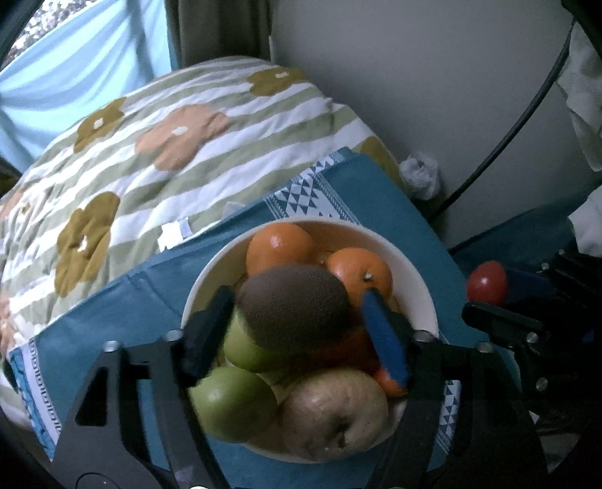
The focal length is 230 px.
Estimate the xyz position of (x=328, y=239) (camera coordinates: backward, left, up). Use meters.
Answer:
(-0.199, -0.025, -0.008)

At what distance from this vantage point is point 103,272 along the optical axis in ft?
1.12

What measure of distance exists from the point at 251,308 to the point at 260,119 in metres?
0.60

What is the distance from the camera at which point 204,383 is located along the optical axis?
0.10 meters

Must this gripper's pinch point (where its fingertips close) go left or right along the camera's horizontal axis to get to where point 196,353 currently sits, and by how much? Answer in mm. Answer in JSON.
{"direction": "left", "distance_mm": 35}

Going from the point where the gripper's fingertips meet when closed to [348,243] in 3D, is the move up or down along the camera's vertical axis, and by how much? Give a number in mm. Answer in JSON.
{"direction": "up", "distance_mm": 23}

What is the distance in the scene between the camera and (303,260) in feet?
0.49

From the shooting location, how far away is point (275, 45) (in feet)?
3.00

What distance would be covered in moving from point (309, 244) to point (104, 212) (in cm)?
54.7

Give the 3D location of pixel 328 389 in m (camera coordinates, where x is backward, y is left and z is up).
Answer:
(-0.104, -0.016, -0.088)

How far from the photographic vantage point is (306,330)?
103 millimetres

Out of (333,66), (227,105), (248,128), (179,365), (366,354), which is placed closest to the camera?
(179,365)

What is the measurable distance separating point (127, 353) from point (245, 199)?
16.29 inches

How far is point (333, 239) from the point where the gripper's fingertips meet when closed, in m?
0.08

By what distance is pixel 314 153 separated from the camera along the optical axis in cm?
52.2

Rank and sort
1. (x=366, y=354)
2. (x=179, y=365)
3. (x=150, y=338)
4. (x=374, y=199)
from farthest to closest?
1. (x=374, y=199)
2. (x=150, y=338)
3. (x=366, y=354)
4. (x=179, y=365)

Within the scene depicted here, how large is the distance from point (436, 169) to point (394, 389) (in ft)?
2.30

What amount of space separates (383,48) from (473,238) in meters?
0.64

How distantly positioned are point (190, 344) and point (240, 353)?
0.07 m

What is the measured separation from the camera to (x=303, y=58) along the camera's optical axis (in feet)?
2.77

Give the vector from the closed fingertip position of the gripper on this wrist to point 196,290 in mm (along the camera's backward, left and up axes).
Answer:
(-25, 76, -10)

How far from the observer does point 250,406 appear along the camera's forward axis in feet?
0.31

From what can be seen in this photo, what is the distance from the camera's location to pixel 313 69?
84.1 centimetres

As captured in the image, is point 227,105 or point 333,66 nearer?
point 227,105

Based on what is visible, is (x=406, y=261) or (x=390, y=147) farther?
(x=390, y=147)

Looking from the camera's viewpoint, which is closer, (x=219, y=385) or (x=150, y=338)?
(x=219, y=385)

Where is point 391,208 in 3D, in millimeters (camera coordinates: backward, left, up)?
(-237, -100, 23)
